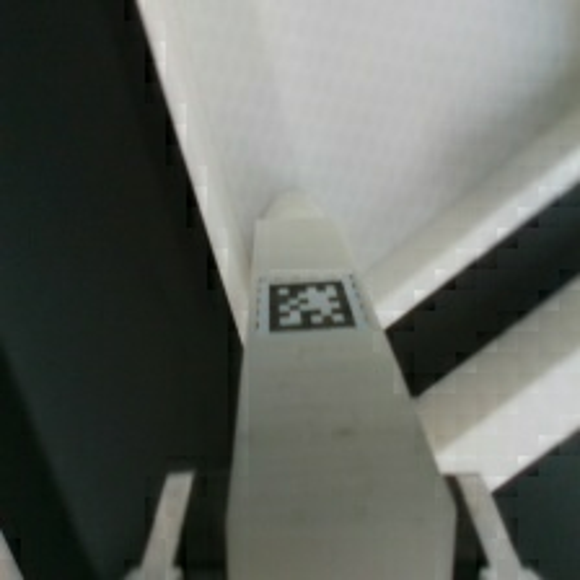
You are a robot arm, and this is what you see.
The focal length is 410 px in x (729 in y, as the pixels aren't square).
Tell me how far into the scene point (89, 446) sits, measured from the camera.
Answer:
I'd estimate 19.7 centimetres.
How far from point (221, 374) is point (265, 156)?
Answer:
That's roughly 6.2 centimetres.
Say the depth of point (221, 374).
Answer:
I'd say 19.4 centimetres.
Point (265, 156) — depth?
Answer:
17.7 centimetres or so.
